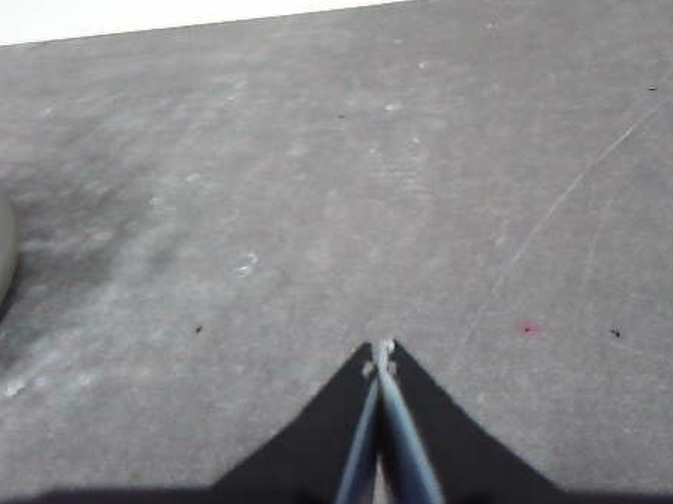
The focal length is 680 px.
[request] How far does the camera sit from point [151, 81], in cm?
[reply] 65.7 centimetres
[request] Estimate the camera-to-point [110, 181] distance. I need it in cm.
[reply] 49.5 centimetres
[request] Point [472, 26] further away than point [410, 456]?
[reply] Yes
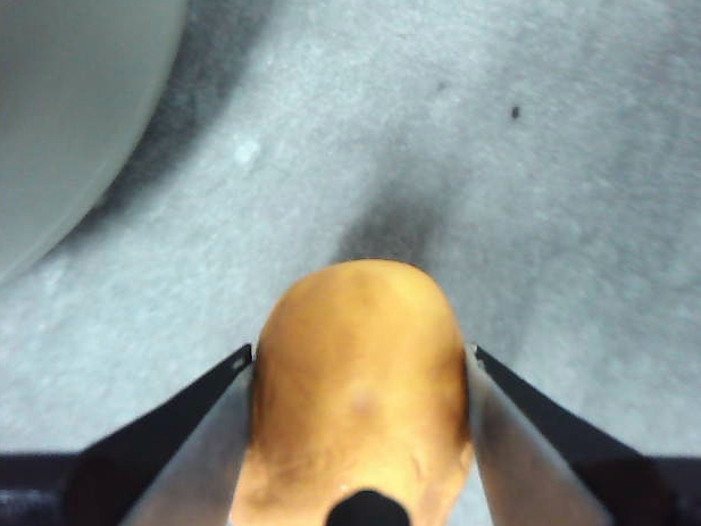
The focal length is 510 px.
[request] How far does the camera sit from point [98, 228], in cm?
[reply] 18.3 centimetres
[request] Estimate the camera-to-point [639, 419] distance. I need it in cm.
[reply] 16.2 centimetres
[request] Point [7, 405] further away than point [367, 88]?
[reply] Yes
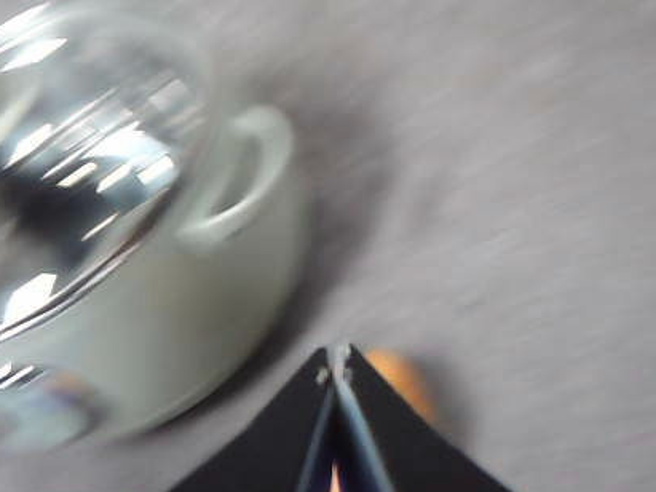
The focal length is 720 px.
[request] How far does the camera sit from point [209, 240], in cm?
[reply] 33.8 centimetres
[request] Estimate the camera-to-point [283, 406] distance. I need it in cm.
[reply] 10.4 centimetres
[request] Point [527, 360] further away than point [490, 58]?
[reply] No
